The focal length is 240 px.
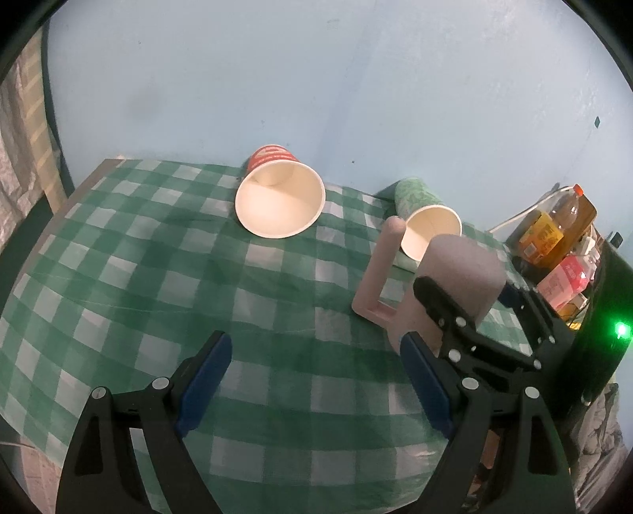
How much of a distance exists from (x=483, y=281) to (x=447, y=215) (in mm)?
176

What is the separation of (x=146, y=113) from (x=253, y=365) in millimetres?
360

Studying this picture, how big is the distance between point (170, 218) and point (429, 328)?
264mm

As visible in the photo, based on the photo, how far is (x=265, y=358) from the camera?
6.65 inches

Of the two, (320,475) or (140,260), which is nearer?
(320,475)

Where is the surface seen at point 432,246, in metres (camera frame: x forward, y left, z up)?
(0.153, -0.079, 0.008)

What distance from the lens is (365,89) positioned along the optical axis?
26.0 cm

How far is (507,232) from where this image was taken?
18.29 inches

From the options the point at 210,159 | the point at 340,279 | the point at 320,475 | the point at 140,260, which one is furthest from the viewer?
the point at 210,159

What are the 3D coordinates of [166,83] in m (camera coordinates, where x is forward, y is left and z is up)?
(0.217, 0.199, 0.236)

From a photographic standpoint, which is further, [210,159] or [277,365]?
[210,159]

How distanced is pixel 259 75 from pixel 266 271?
245mm

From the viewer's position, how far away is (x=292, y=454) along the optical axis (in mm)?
125

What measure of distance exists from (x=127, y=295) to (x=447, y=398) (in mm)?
226

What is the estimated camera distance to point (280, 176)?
23.9 centimetres

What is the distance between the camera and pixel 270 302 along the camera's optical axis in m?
0.20

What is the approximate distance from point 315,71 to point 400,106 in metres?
0.12

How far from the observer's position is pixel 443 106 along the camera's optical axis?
0.27 metres

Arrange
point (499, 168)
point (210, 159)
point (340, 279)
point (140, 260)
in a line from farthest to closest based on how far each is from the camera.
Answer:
point (499, 168)
point (210, 159)
point (340, 279)
point (140, 260)

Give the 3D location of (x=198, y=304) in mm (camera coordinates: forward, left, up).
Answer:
(179, 96, -38)

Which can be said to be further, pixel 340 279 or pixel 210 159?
pixel 210 159

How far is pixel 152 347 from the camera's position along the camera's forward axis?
14.2cm

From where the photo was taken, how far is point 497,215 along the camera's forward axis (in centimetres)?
43.3
